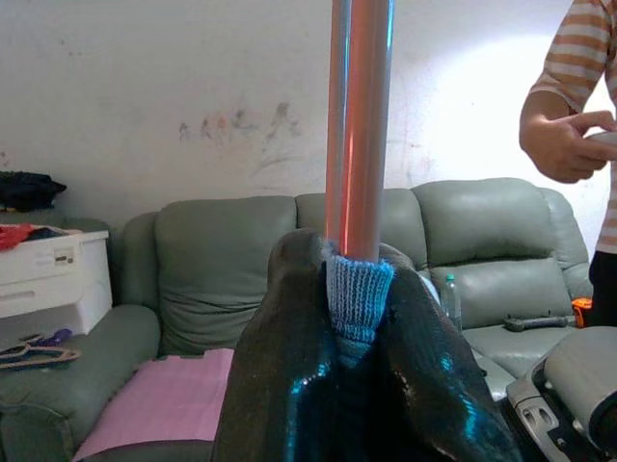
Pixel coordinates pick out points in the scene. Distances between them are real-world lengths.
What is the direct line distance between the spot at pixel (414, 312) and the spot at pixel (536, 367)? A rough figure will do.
310 mm
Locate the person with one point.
(569, 124)
